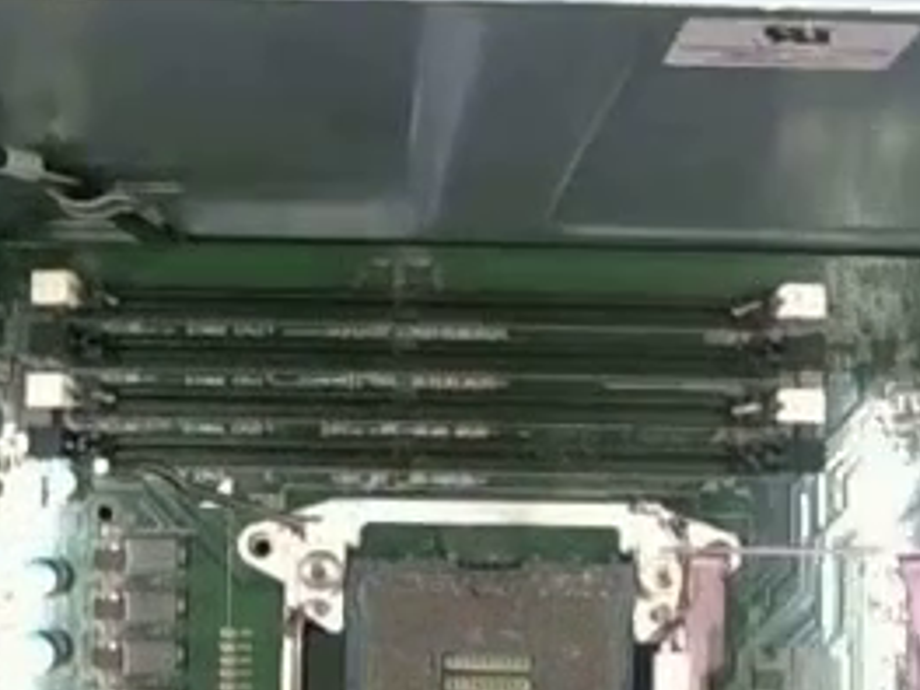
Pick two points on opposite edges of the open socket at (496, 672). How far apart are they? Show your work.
Physical span ≈ 8.8 cm
Edge pixels: (280, 668), (710, 677)
Apparent span = √((710 − 280)² + (677 − 668)²) = 430 px
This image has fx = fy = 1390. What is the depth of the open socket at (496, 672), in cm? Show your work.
Distance = focal length × physical span ÷ apparent span = 1390 × 8.8 ÷ 430 = 28.4 cm
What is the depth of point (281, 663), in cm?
28.7
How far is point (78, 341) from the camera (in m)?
0.277
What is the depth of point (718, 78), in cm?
19.5
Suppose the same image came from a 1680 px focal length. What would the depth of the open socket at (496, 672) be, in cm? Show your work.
Distance = focal length × physical span ÷ apparent span = 1680 × 8.8 ÷ 430 = 34.4 cm
